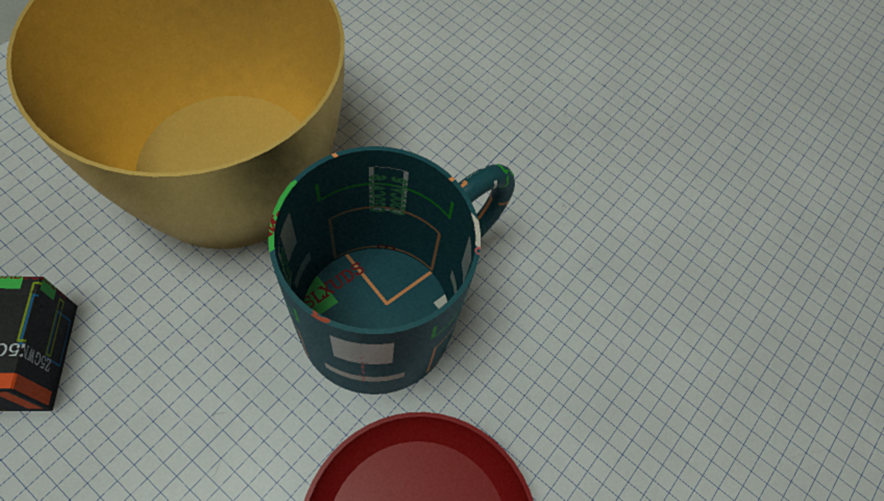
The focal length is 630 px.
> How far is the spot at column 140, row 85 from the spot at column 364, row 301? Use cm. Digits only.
16
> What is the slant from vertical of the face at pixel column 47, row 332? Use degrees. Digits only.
0
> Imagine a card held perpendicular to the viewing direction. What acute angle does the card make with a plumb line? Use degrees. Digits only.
63
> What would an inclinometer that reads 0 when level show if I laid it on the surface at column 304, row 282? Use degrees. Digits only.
88
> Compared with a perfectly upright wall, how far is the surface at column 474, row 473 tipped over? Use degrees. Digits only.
89
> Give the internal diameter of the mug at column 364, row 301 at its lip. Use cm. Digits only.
7
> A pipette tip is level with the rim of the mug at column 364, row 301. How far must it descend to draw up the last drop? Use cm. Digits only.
9
